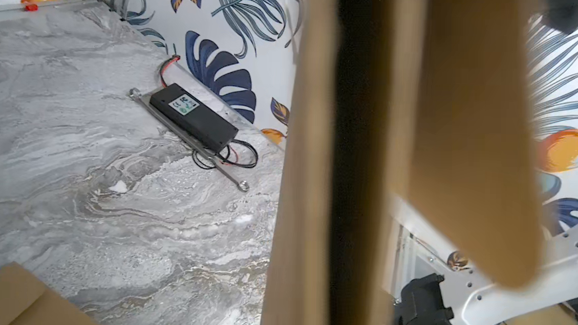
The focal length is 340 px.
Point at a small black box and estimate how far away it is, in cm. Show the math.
Pixel: (172, 100)
Edge pixels: (159, 90), (228, 143)
Apparent size = √((228 - 159)² + (143 - 90)²) = 87 px
True size ≈ 14.3 cm
Distance = focal length × true size / apparent size = 340 × 14.3 / 87 = 55.9 cm
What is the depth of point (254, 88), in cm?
74.9
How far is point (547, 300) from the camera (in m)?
0.39
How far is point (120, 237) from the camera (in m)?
0.42
